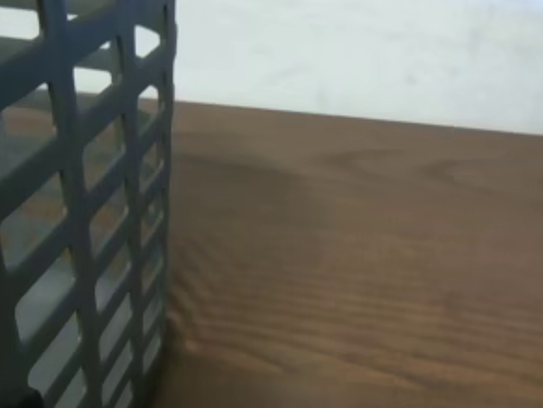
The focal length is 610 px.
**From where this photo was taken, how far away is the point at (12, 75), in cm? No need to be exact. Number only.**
13

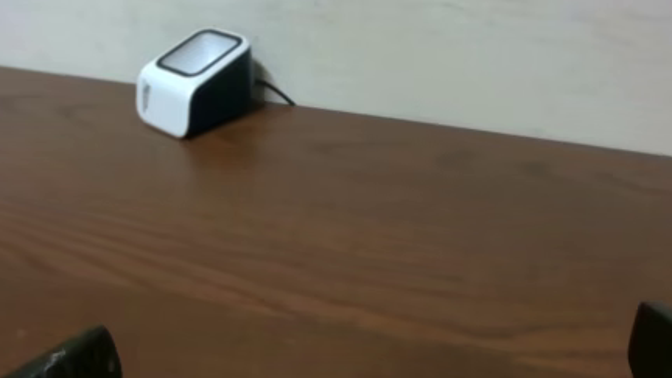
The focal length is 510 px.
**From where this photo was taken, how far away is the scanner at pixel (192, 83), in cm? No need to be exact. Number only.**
50

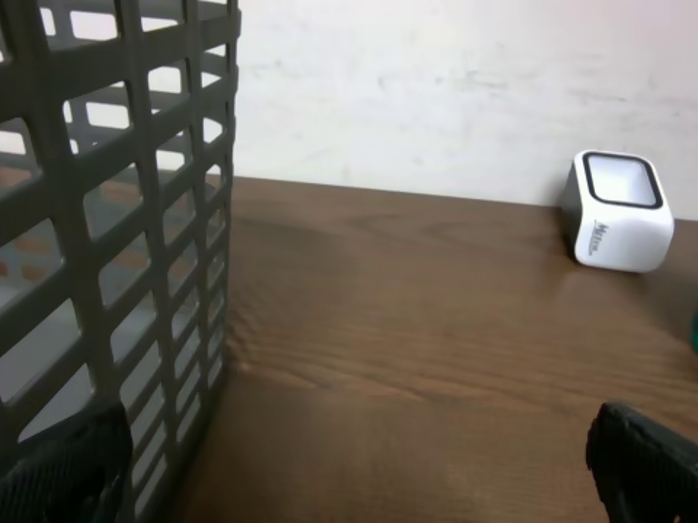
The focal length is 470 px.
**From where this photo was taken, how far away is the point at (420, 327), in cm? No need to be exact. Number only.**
38

